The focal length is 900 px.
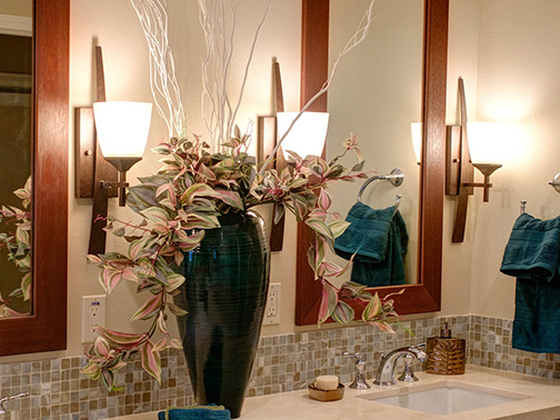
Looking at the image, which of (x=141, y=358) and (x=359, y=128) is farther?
(x=359, y=128)

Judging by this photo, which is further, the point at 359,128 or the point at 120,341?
the point at 359,128

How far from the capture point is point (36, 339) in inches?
88.1

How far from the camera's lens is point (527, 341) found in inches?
116

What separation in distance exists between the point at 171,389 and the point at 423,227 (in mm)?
1096

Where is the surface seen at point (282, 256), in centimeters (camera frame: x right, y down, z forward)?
(1, 14, 277)

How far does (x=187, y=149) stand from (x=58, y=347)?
610 millimetres

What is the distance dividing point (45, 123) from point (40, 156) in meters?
0.08

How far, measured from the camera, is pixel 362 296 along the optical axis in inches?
97.2

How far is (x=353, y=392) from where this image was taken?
2.77 m

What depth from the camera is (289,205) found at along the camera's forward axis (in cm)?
234

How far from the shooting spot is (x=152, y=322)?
248cm

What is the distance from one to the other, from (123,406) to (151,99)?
84 cm

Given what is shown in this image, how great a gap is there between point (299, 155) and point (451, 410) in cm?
101

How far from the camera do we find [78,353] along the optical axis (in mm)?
2331

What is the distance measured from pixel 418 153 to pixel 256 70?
0.72m

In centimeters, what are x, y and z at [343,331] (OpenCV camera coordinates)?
(21, 40, 291)

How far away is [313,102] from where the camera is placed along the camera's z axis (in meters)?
2.79

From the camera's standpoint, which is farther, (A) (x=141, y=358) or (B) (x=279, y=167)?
(B) (x=279, y=167)

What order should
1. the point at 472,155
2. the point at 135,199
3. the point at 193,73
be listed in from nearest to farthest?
the point at 135,199
the point at 193,73
the point at 472,155

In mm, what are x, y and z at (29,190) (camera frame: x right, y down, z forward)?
(-633, -49, 2240)

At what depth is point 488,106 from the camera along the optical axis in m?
3.25

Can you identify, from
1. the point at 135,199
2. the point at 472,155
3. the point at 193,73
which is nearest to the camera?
the point at 135,199
